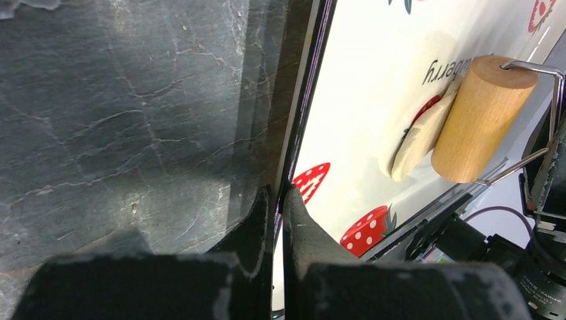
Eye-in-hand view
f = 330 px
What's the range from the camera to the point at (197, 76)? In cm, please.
10.3 cm

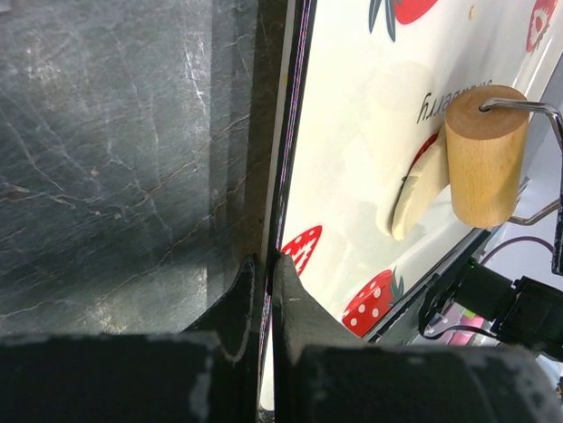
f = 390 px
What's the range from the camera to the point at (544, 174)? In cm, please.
70.1 cm

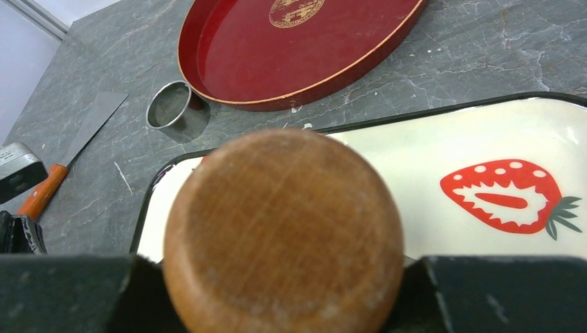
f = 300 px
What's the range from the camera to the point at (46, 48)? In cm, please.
66.3 cm

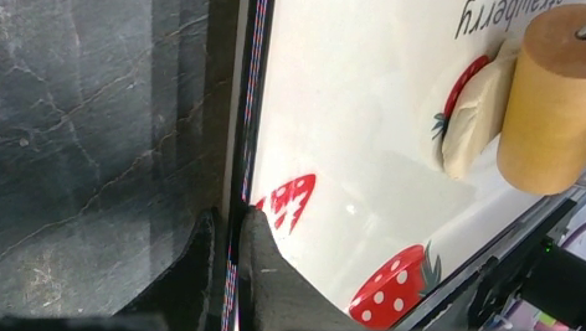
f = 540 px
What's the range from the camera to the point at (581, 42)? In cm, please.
22.2 cm

